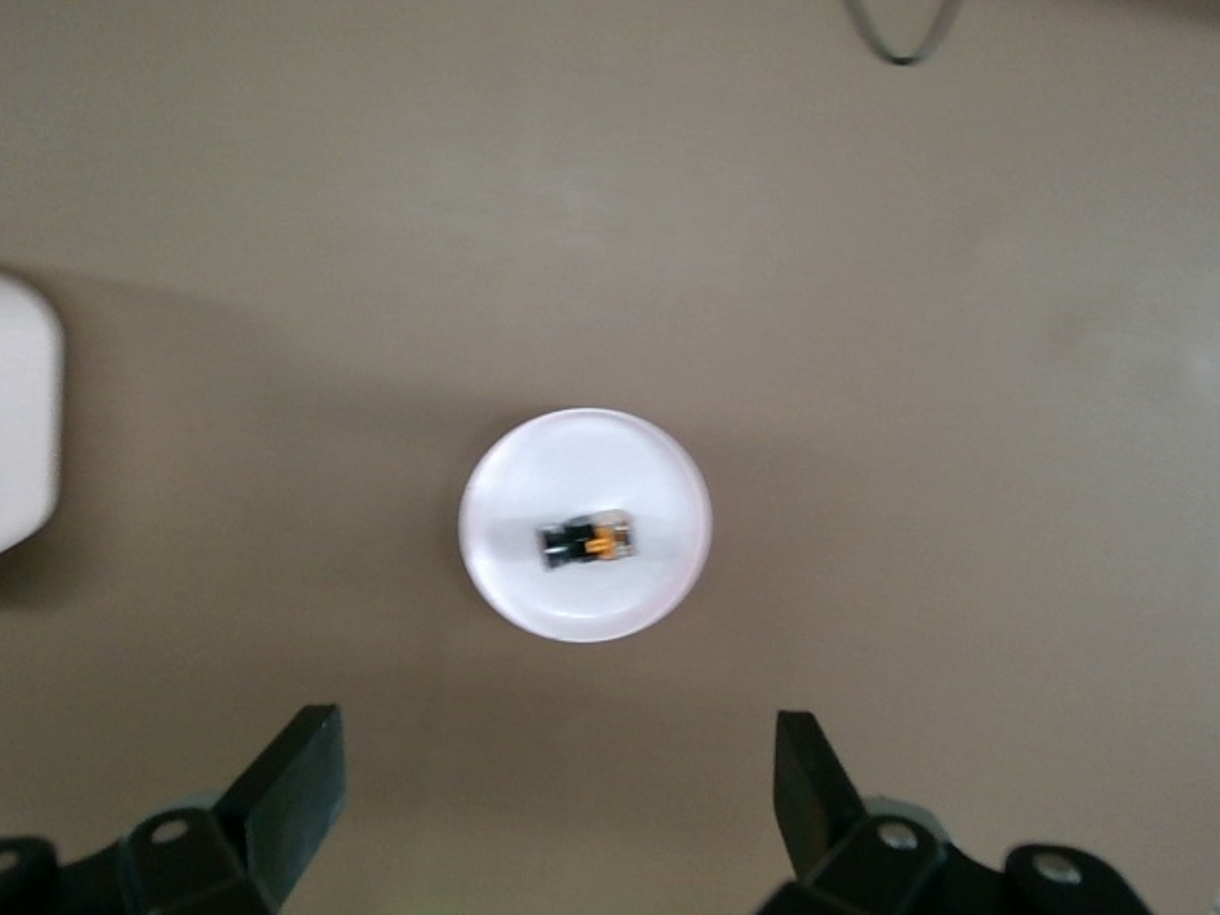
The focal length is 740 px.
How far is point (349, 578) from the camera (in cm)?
57.6
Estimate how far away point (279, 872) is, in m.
0.122
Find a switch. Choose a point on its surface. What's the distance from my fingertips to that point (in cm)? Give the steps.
Where the fingertips would meet: pixel (566, 729), depth ≈ 16.4 cm
Switch: pixel (588, 542), depth ≈ 54.5 cm
Ahead = object depth - fingertip depth = 54.5 - 16.4 = 38.1 cm
Right of the fingertips ≈ -0.9 cm
Down from the fingertips ≈ 0.0 cm
Total distance = sqrt(ahead^2 + right^2 + down^2) = sqrt(38.1^2 + (-0.9)^2 + 0.0^2) = 38.1 cm
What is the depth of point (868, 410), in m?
0.575
